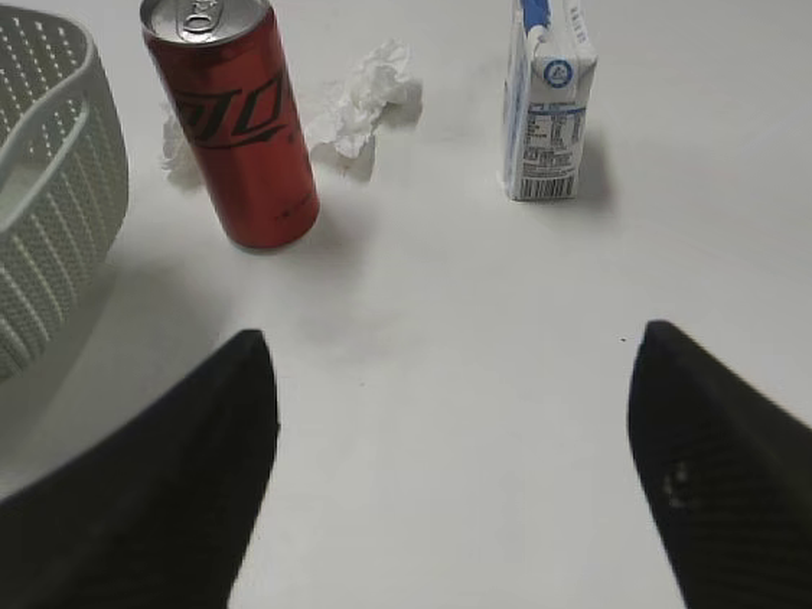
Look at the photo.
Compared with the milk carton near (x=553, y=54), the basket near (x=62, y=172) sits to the left in the photo.
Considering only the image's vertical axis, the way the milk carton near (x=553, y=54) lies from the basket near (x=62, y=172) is up.
